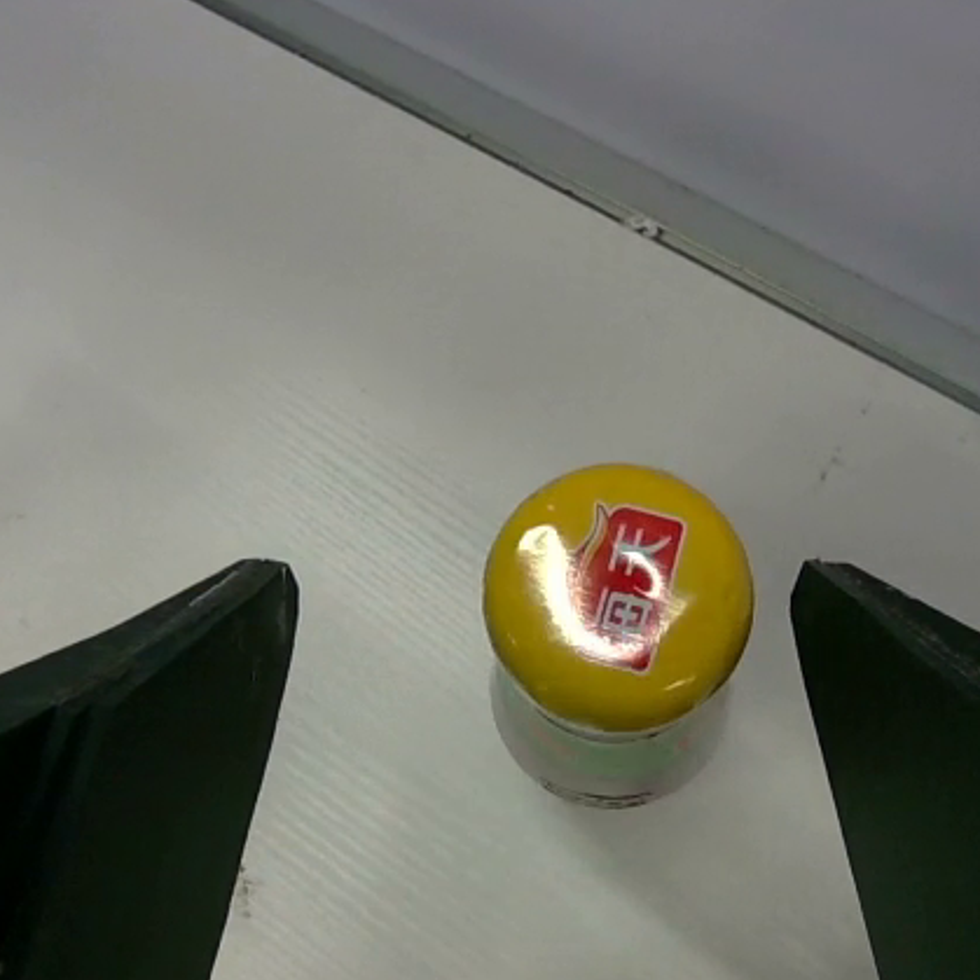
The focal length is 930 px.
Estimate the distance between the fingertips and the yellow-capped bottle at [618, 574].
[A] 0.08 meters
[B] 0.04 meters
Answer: [B] 0.04 meters
